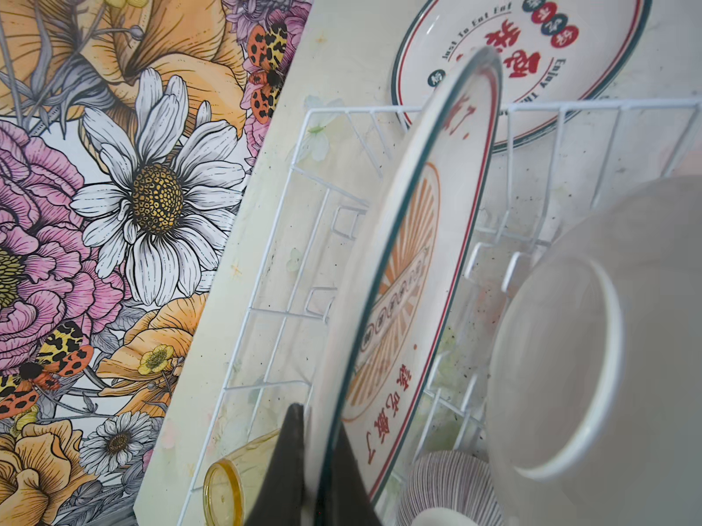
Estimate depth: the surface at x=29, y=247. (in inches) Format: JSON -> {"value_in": 12.8}
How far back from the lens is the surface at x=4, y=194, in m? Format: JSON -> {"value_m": 0.292}
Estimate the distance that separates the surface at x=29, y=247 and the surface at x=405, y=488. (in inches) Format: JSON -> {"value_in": 19.5}
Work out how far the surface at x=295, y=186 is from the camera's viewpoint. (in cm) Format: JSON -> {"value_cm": 44.4}
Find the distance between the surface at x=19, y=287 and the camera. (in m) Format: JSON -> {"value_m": 0.331}
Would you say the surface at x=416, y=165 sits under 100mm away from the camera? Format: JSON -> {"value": true}
